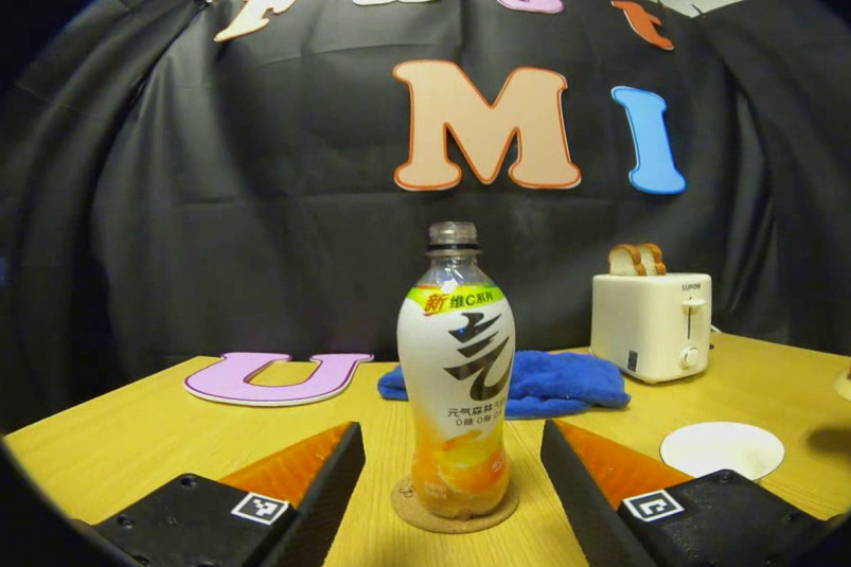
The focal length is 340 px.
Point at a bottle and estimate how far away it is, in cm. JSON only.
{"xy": [456, 371], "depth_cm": 15.0}
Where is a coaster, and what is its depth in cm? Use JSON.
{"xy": [457, 524], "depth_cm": 17.1}
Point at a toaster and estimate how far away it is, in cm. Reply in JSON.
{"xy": [651, 324], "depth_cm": 42.3}
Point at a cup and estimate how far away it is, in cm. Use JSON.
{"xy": [721, 448], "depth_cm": 14.4}
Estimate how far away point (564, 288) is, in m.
0.69
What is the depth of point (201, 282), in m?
0.61
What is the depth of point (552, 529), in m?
0.16
